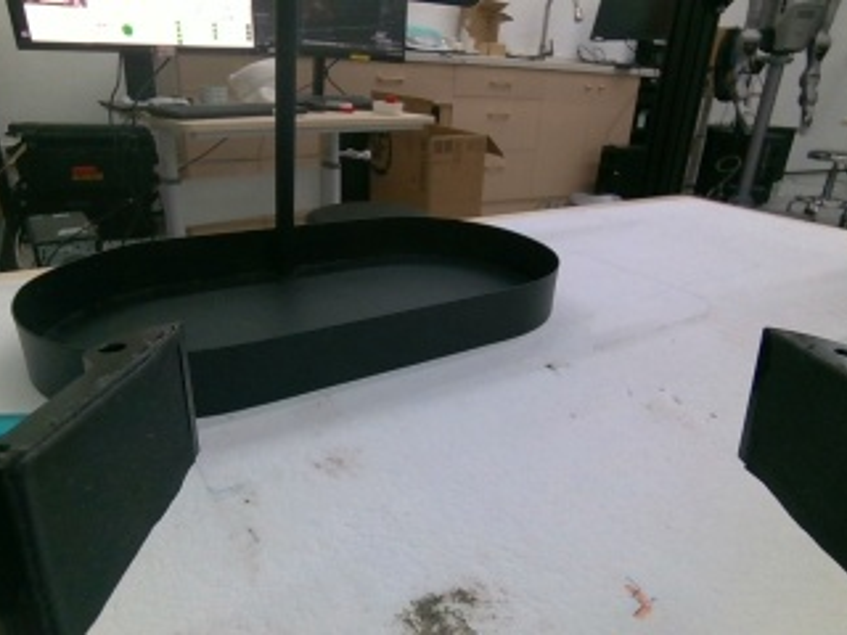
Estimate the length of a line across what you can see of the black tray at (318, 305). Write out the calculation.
Real size ≈ 25.2 cm
Edges: (22, 344), (551, 290)
Size in the image = √((551 − 22)² + (344 − 290)²) = 532 px
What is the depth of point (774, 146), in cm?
345.0
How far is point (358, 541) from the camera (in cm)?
17.7
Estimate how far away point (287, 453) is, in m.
0.215
